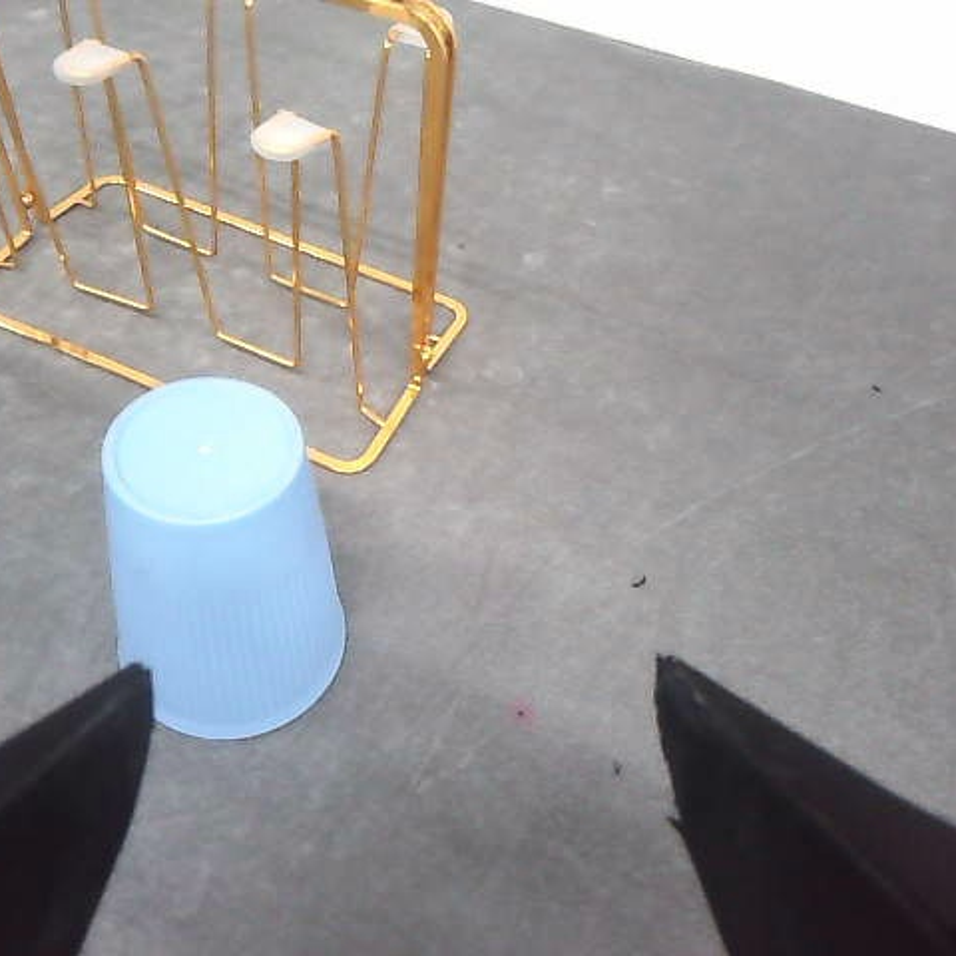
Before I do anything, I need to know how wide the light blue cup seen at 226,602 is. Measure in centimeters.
6.5

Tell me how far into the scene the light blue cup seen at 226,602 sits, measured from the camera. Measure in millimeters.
264

